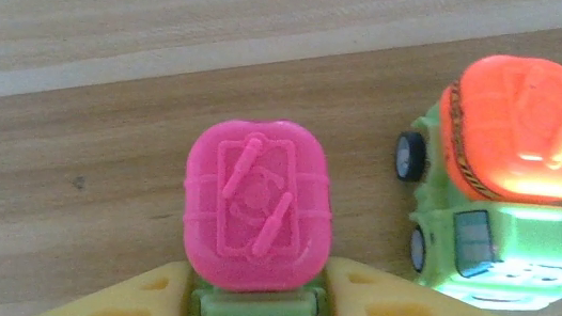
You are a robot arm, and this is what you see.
- To line the pink-topped toy located at (256, 184) up horizontally with the blocky plastic toy located at (501, 149) in the image, which way should it not slide, right or left?
- Left
- If the pink-topped toy located at (256, 184) drifted to the right in the image, would it gain clearance from the blocky plastic toy located at (501, 149)?
- No
